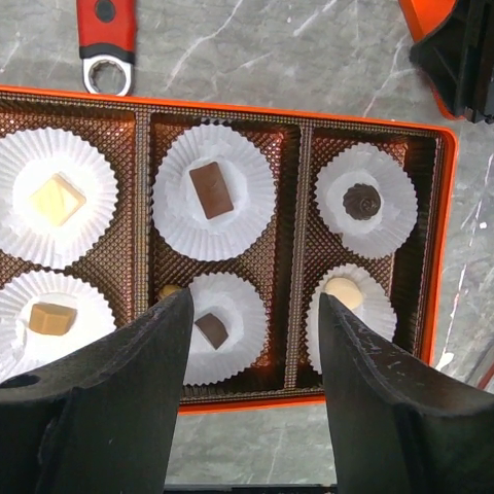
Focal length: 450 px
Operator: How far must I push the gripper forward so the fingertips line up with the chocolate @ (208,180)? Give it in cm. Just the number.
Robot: 15.0
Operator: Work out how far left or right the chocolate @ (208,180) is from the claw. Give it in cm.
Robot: left 4.0
